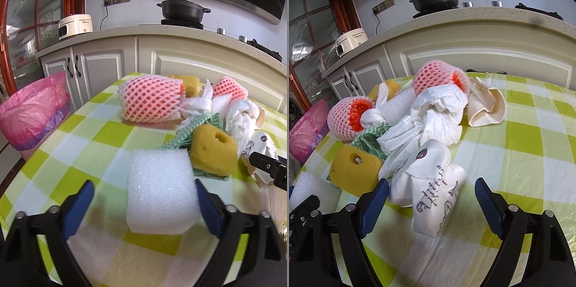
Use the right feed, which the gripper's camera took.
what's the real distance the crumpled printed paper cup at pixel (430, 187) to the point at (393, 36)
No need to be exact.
0.48 metres
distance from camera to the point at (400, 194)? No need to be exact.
0.10 metres
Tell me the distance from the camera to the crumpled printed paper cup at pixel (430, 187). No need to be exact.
0.09 metres
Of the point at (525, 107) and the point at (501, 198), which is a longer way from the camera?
the point at (525, 107)
